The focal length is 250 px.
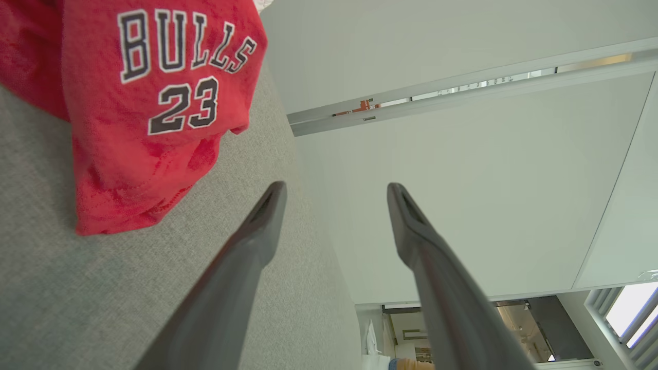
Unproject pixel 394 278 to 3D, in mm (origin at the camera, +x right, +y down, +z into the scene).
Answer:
(305, 473, 1155)

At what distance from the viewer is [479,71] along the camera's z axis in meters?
0.635

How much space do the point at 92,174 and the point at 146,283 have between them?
76mm

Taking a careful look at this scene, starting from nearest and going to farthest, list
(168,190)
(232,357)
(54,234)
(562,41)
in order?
(232,357), (54,234), (168,190), (562,41)

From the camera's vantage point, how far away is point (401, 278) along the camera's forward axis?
1144 millimetres

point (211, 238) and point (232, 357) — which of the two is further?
point (211, 238)

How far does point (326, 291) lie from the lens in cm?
44.3

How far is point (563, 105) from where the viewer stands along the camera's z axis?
2.148ft

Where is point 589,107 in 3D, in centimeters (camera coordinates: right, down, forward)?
(71.5, -18.9, 64.9)

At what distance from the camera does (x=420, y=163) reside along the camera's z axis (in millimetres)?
804

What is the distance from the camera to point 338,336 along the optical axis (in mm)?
474

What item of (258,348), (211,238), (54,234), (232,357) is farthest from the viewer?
(258,348)

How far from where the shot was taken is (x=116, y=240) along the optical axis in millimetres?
134

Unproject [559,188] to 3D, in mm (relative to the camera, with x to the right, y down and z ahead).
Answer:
(761, 38, 797)

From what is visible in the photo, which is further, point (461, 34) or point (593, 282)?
point (593, 282)

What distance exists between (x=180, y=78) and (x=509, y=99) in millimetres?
804

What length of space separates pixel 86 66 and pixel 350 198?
2.798 ft

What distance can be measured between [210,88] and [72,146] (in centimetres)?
7.4

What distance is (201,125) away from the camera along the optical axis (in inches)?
5.64

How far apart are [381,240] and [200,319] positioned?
1024 millimetres

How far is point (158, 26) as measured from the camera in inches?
3.72

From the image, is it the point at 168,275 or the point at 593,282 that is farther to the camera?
the point at 593,282

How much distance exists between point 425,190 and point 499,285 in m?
0.667
